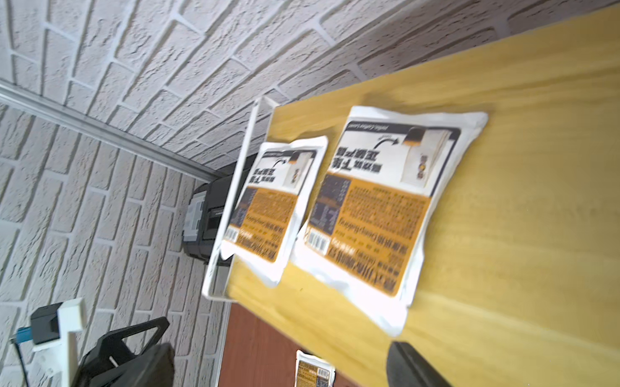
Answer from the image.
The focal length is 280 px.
Query: between the point at 538,209 and the point at 94,311 which is further from camera
Return JSON.
Result: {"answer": "point at 94,311"}
Query: the depth at the point at 82,172? (Unit: millimeters) Return JSON.
Result: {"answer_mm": 680}
Query: Compute the depth of the point at 86,242 in camera coordinates. (Unit: millimeters) Return JSON.
Result: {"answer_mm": 665}
Query: From where this photo was taken, how far away is the point at 128,176? (Unit: millimeters) Return JSON.
Result: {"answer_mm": 761}
Query: How much greater is the camera distance to the point at 225,131 than to the point at 536,310? (Unit: millimeters) Return JSON.
Result: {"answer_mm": 546}
